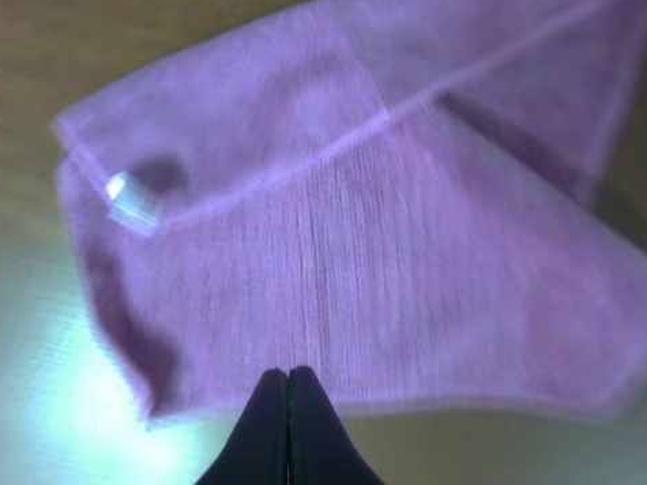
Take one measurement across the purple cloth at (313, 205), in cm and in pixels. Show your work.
True size ~ 28.6 cm
Edges: (63, 205), (590, 205)
Size in pixels = 590 - 63 = 527 px
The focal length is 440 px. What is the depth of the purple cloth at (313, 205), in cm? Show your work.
Depth = focal length * true size / size in pixels = 440 * 28.6 / 527 = 23.9 cm
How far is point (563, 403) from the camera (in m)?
0.25
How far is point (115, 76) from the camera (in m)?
0.24
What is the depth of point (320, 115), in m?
0.23
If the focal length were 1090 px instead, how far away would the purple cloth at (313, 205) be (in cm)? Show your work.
Depth = focal length * true size / size in pixels = 1090 * 28.6 / 527 = 59.2 cm
